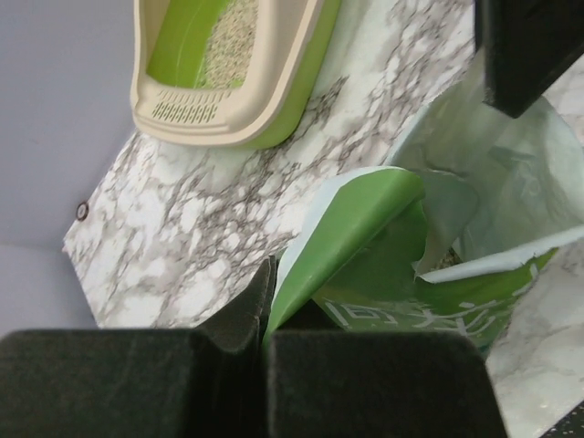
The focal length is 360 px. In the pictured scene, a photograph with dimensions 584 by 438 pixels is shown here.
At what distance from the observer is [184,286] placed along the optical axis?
1.686ft

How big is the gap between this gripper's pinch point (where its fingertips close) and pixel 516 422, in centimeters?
27.4

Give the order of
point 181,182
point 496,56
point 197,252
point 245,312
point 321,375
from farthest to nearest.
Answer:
1. point 181,182
2. point 197,252
3. point 496,56
4. point 245,312
5. point 321,375

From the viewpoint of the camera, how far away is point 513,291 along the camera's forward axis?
138mm

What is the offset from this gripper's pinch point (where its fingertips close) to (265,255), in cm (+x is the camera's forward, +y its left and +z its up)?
(30.2, 3.1, -2.1)

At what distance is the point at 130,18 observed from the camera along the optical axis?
561 mm

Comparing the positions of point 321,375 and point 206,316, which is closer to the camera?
point 321,375

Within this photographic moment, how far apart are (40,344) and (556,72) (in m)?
0.162

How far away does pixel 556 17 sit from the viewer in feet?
0.377

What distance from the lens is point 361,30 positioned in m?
0.444

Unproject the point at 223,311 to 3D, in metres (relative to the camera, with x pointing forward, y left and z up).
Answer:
(0.092, 0.018, -0.023)

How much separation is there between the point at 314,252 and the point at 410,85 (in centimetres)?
37.1

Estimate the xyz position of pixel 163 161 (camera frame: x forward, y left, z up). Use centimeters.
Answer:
(59.8, 21.9, 10.3)

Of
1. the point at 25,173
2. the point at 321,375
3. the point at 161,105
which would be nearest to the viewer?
the point at 321,375

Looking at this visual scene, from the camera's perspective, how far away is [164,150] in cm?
60.3

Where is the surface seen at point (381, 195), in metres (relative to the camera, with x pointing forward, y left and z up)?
(0.089, -0.022, 0.007)

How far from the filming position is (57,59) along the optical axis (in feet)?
1.762

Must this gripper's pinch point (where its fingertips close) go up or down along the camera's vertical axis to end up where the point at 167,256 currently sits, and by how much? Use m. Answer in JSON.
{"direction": "down", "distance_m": 0.032}

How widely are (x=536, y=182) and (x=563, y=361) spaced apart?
0.726 ft

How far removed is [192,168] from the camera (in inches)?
21.87

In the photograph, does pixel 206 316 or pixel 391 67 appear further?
pixel 206 316

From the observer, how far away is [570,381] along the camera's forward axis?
276 mm

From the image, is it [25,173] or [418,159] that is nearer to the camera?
[418,159]

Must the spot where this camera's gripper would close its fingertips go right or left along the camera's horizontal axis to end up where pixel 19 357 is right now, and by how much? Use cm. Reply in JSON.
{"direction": "left", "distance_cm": 1.9}

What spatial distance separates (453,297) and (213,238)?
0.406 metres

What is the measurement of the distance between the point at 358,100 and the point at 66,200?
0.591 m

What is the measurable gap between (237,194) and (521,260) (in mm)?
407
